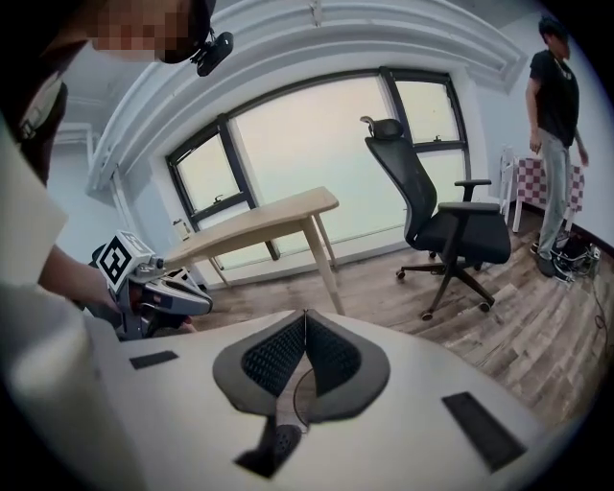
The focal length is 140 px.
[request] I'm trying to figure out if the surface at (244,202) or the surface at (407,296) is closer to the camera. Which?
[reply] The surface at (407,296) is in front.
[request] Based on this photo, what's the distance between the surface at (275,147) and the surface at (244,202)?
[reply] I get 65 cm.
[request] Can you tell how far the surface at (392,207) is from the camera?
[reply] That's 144 cm.
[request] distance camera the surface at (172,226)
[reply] About 124 cm.
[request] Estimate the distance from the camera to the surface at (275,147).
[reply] Maybe 123 cm.
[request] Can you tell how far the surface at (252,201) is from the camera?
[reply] Roughly 142 cm.
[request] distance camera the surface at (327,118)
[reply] Close to 110 cm.
